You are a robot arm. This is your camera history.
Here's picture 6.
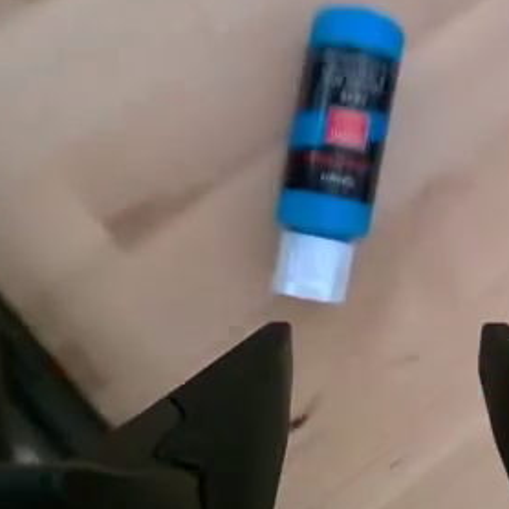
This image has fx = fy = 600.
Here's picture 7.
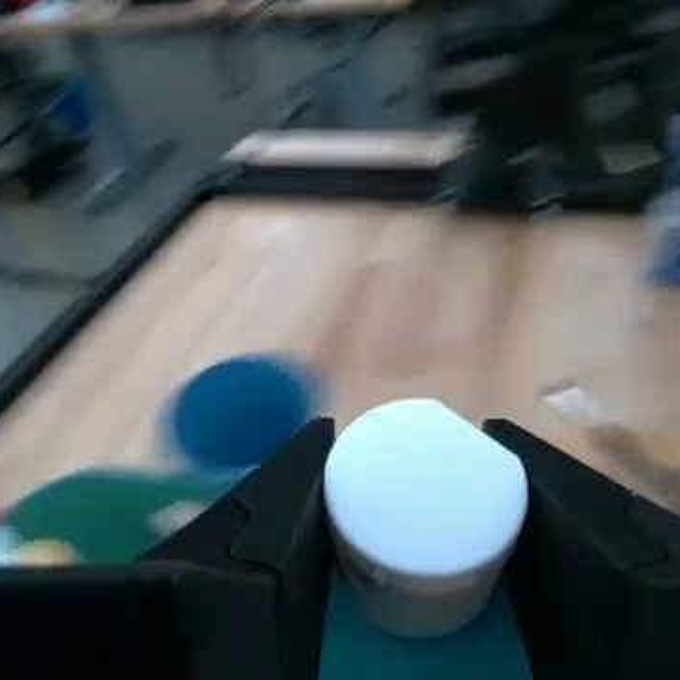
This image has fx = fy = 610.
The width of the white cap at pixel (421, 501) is 1.0 inches.
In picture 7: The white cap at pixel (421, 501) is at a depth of 3.1 inches.
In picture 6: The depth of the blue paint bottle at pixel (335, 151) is 7.7 inches.
